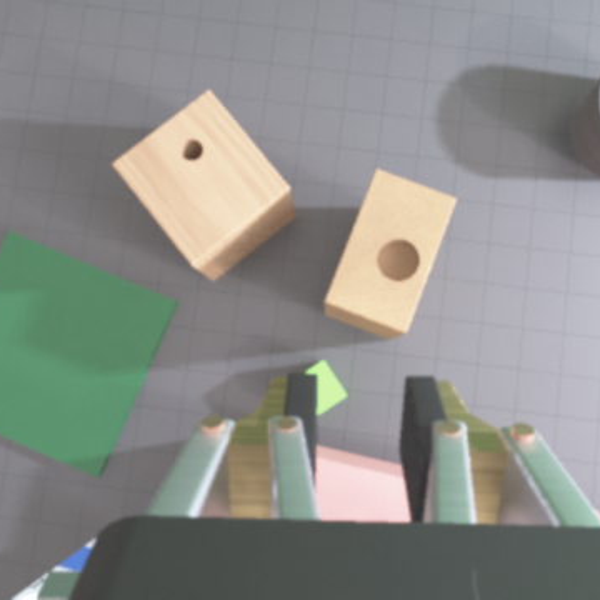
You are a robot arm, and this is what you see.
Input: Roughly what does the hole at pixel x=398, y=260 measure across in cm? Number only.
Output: 2
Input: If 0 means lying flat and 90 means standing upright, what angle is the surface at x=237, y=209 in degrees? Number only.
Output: 0
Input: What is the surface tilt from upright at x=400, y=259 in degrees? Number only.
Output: 90
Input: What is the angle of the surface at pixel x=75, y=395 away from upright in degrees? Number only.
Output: 90
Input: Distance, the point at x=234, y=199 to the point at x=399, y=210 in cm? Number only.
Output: 8
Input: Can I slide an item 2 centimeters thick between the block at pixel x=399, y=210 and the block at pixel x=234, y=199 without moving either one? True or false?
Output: true
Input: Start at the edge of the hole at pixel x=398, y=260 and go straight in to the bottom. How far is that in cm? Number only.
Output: 1
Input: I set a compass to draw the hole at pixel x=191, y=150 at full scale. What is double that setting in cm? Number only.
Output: 1
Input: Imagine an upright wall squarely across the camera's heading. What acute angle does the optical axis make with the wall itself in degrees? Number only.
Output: 7
